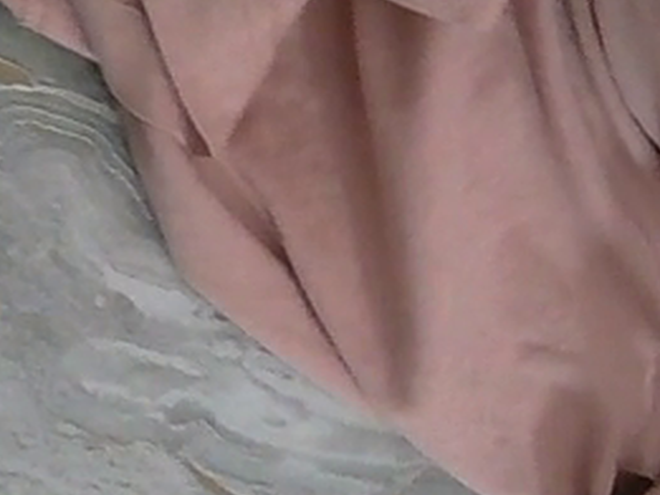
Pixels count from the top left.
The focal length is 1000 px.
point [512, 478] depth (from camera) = 30.6 cm
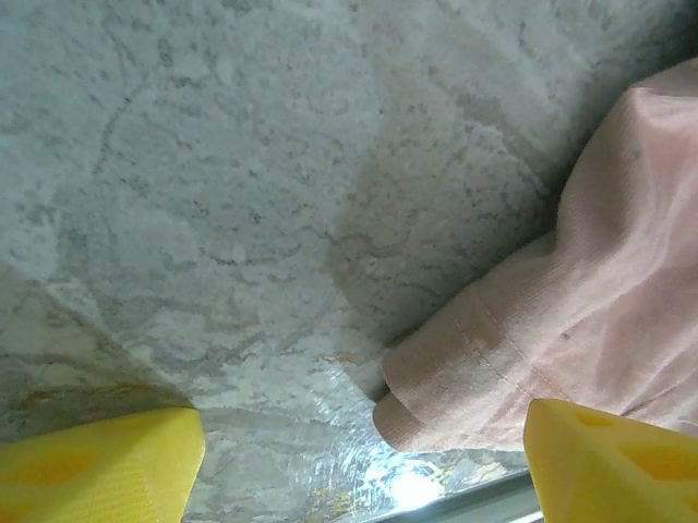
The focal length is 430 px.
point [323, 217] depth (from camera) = 7.8 cm
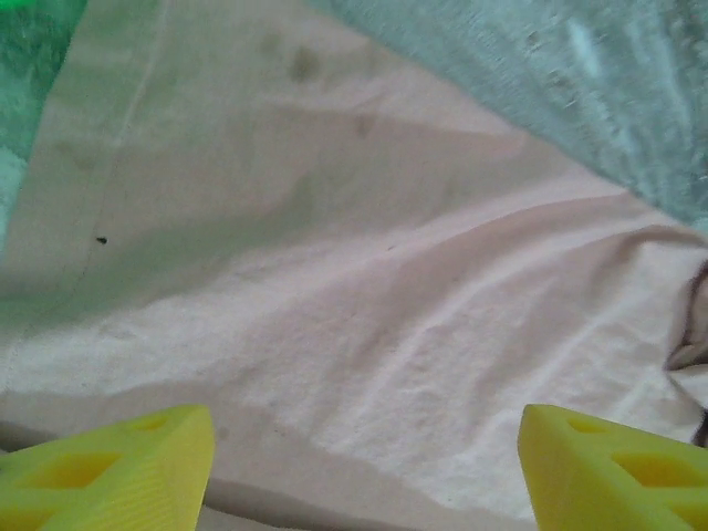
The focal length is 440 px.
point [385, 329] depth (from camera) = 20.2 cm
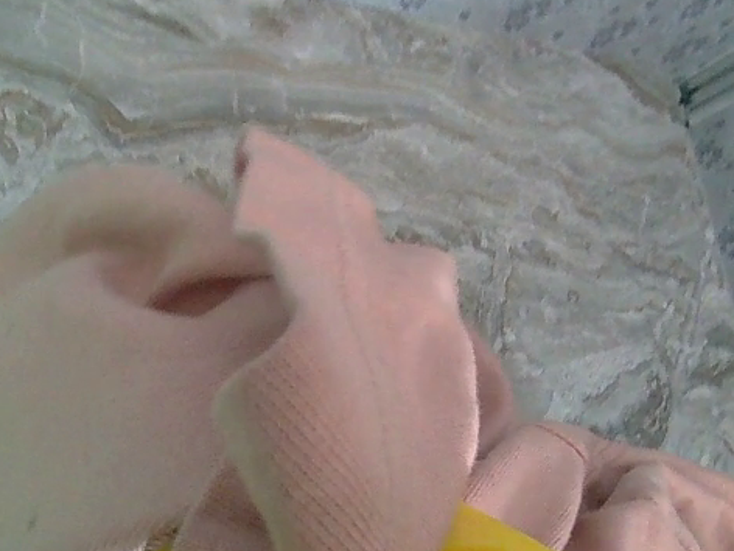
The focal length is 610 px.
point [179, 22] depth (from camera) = 44.6 cm
